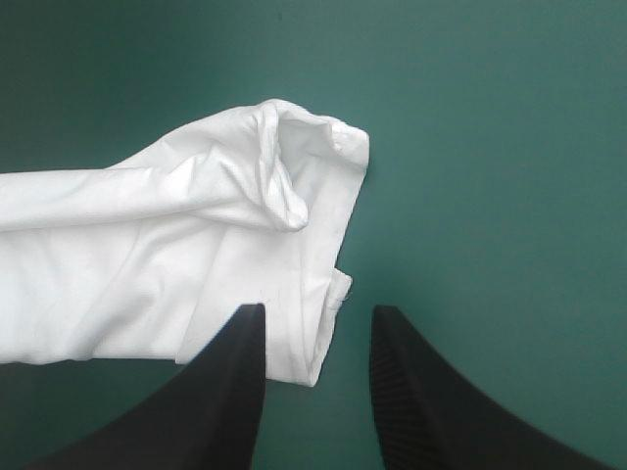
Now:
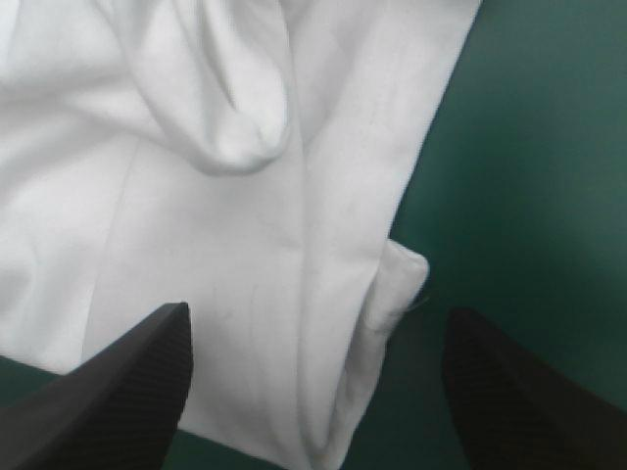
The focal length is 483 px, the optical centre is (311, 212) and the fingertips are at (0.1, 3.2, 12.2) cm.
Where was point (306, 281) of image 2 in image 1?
[301, 286]
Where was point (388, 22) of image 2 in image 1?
[330, 182]
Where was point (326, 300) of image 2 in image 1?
[309, 294]
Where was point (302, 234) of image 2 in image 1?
[299, 264]
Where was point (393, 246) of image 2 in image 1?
[336, 270]
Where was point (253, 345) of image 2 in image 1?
[279, 315]
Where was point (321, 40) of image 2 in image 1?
[305, 187]
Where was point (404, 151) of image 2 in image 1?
[338, 232]
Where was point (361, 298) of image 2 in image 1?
[324, 293]
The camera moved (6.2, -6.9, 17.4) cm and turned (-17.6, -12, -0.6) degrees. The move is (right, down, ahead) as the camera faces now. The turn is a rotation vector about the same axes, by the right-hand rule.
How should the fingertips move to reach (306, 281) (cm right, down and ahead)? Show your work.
Same point in image 1: (301, 286)
Lens distortion: small
Corrected for the turn = (301, 286) rotated by (17.6, 12, 0.6) degrees = (404, 136)
Disparity in y = 136 - 281 = -145 px
Pixels from centre = 136 - 212 = -76 px
Depth = (focal length * move down - pixels from centre * move ahead) / disparity = (483 * (-6.9) - (-76) * 17.4) / (-145) = (-3332.7 - (-1322.4)) / (-145) = -2010.3 / (-145) = 13.9 cm
Right of the camera = (x - centre x) * depth / focal length = (306 - 311) * 13.9 / 483 = -0.1 cm
Down from the camera = (y - centre y) * depth / focal length = (281 - 212) * 13.9 / 483 = 2.0 cm
Offset = (right, down, depth) - fingertips = (-0.1, 2.0, 13.9) - (0.1, 3.2, 12.2) = (-0.2, -1.2, 1.7) cm
Would closing now pinch that exact spot? no
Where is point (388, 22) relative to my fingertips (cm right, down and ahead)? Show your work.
Same point in image 1: (330, 182)
Lens distortion: small
Corrected for the turn = (330, 182) rotated by (17.6, 12, 0.6) degrees = (441, 22)
Disparity in x = 441 - 388 = 53 px
Pixels from centre = 441 - 311 = 130 px
Depth = (focal length * move right - pixels from centre * move ahead) / disparity = (483 * 6.2 - 130 * 17.4) / 53 = (2994.6 - 2262) / 53 = 732.6 / 53 = 13.8 cm
Right of the camera = (x - centre x) * depth / focal length = (388 - 311) * 13.8 / 483 = 2.2 cm
Down from the camera = (y - centre y) * depth / focal length = (22 - 212) * 13.8 / 483 = -5.4 cm
Offset = (right, down, depth) - fingertips = (2.2, -5.4, 13.8) - (0.1, 3.2, 12.2) = (2.1, -8.6, 1.6) cm
Would closing now pinch that exact spot? no
